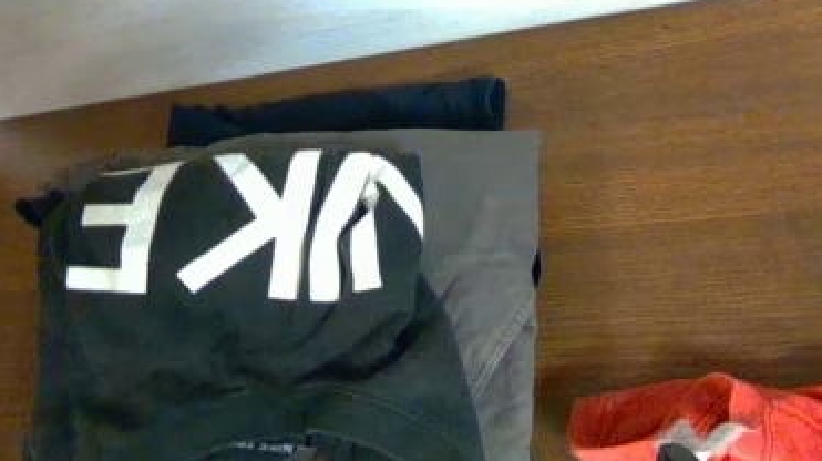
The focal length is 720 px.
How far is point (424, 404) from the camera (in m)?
0.342
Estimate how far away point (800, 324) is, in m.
0.404
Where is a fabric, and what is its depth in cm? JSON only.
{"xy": [251, 331], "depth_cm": 36.4}
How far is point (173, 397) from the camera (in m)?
0.349
